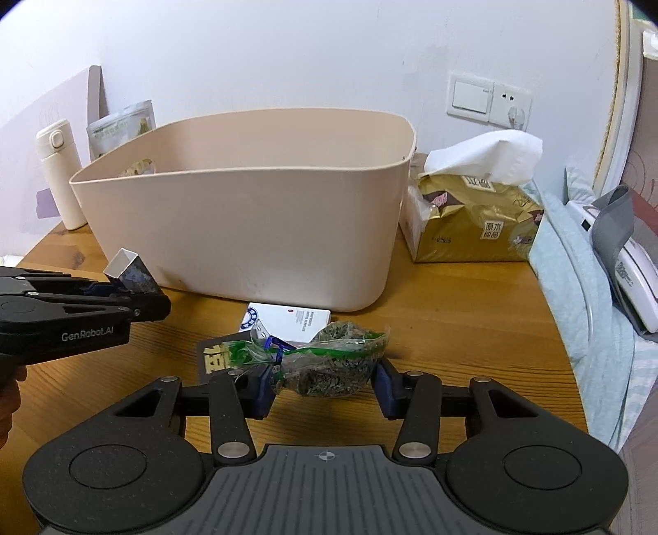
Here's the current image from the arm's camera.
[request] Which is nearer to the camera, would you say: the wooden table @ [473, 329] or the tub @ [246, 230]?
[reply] the tub
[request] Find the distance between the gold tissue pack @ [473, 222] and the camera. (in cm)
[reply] 23.9 cm
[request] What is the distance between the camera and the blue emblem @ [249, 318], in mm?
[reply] 209 mm
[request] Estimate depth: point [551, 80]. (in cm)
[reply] 36.2 cm
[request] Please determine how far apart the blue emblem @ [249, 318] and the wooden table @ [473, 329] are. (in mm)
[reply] 166 mm
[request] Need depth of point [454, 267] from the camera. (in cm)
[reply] 26.9 cm
